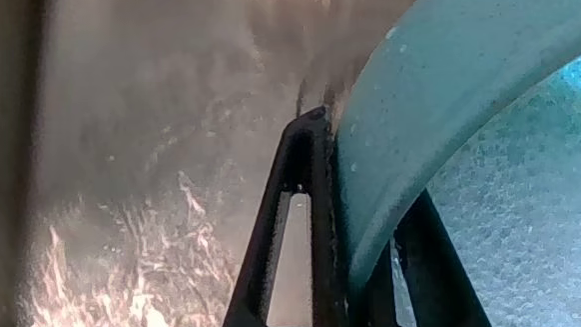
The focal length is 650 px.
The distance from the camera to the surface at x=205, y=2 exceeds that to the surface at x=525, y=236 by 261 millimeters.
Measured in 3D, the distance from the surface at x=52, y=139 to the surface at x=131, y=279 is 103 millimeters.
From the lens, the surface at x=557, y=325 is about 179 millimeters away.
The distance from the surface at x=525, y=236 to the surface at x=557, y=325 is 27 millimeters.
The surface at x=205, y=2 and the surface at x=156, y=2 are 33 millimeters apart.
